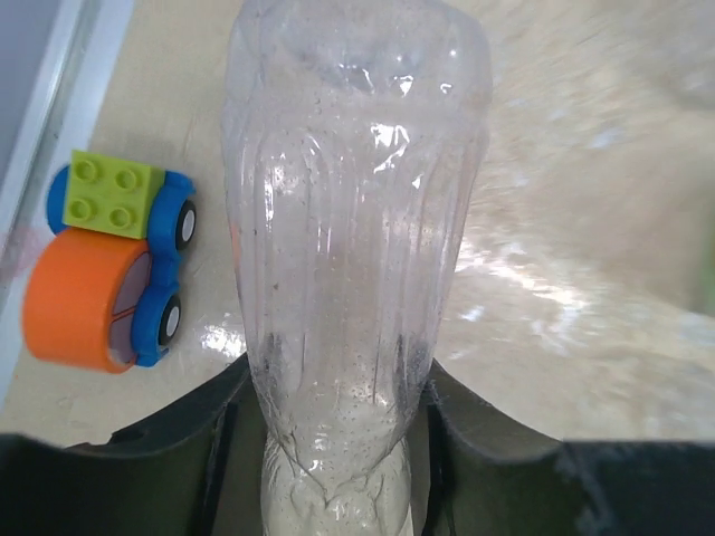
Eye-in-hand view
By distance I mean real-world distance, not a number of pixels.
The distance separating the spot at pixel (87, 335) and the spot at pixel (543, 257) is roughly 220 mm.
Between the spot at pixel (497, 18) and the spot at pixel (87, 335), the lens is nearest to the spot at pixel (87, 335).
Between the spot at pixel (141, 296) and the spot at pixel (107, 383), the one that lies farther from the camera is the spot at pixel (107, 383).
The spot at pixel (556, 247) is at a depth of 238 mm.
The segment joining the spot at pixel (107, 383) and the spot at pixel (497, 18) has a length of 278 mm.
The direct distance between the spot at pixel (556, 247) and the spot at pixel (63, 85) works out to 269 mm.
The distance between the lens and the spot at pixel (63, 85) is 215 mm.
